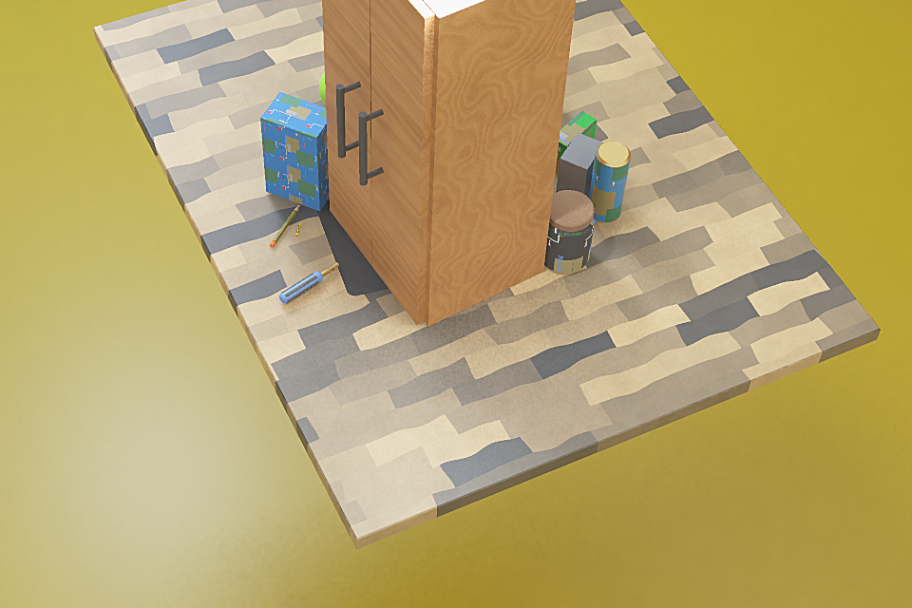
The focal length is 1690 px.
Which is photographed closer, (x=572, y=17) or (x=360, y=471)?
(x=572, y=17)

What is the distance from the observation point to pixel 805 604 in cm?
321.2

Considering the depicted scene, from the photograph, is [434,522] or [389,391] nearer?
[389,391]

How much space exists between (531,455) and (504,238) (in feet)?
1.035

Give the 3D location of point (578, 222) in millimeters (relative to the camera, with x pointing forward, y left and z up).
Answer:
(2469, -178, 118)

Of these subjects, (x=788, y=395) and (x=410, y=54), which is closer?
(x=410, y=54)

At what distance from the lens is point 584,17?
290.4 centimetres

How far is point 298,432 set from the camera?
2.379m

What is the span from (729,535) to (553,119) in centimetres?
129.7

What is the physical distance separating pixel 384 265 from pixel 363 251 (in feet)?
0.227

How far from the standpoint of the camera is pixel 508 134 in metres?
2.252

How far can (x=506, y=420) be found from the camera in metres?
2.386

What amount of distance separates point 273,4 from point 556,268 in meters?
0.744

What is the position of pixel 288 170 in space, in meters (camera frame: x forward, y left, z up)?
(2.569, 0.254, 0.202)

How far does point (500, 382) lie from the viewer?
2.426m

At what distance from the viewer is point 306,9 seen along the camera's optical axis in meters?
2.893

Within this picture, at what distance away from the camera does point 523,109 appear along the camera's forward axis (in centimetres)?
223.1
